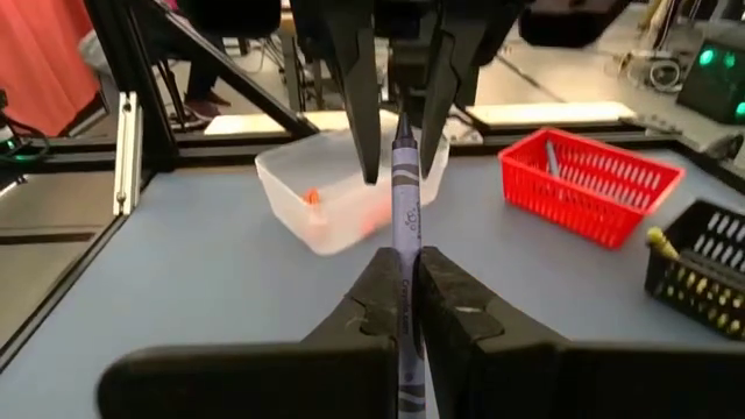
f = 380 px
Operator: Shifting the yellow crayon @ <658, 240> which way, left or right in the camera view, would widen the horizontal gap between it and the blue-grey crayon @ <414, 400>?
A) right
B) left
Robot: A) right
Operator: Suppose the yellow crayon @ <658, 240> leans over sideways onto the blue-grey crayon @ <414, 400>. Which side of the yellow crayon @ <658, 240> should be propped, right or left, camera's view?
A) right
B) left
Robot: B) left
